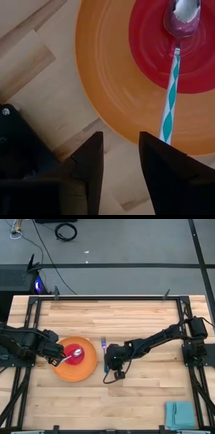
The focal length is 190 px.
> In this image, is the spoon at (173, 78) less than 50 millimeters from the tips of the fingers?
No.
